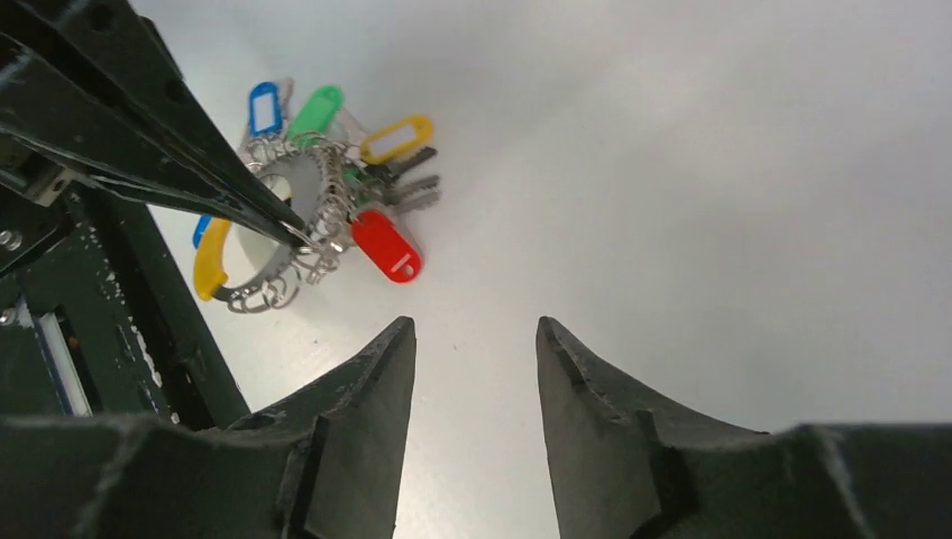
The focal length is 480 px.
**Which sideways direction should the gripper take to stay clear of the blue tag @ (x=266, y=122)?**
right

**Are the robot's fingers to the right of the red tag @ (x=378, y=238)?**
yes

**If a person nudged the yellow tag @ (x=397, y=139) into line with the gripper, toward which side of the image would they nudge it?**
right

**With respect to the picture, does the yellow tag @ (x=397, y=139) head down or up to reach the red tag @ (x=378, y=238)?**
down

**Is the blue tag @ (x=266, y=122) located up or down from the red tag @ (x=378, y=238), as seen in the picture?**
up

